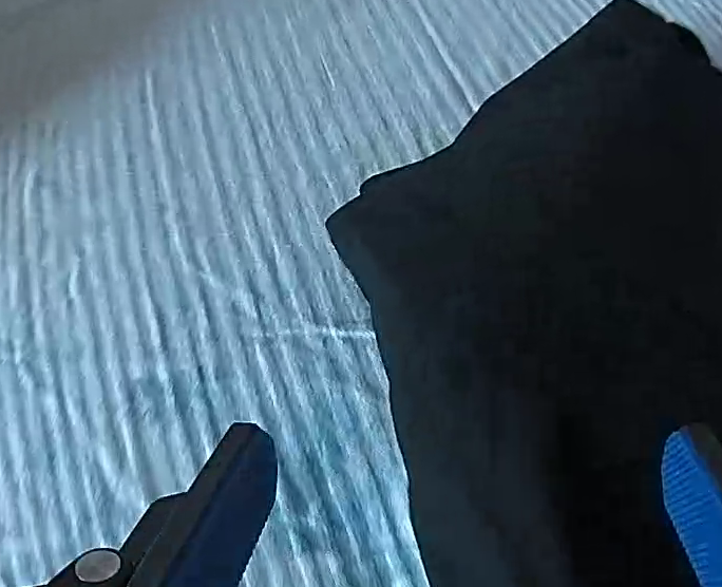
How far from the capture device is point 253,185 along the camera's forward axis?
239 mm

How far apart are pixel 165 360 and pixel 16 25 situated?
0.721 ft

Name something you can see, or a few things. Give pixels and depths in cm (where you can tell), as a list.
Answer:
- striped bed sheet (49, 285): 22.4 cm
- black garment (608, 327)

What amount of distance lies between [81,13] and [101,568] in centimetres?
30.1

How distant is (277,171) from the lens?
242mm

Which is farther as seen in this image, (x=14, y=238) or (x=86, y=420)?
(x=14, y=238)

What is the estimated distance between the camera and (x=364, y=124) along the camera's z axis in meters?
0.251

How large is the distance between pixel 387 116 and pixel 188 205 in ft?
0.280

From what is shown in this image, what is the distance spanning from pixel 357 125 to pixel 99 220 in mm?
107

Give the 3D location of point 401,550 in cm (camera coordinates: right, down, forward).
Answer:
(1.0, 7.4, 17.8)

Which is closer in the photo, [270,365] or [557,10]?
[270,365]

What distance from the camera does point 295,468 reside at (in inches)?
7.55

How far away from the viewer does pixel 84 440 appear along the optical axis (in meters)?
0.198

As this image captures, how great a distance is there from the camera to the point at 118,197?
240 mm

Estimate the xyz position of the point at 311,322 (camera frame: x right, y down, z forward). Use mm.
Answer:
(-16, 10, 213)

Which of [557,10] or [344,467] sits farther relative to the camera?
[557,10]

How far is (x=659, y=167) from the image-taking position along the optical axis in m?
0.177

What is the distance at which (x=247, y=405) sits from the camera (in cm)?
20.1
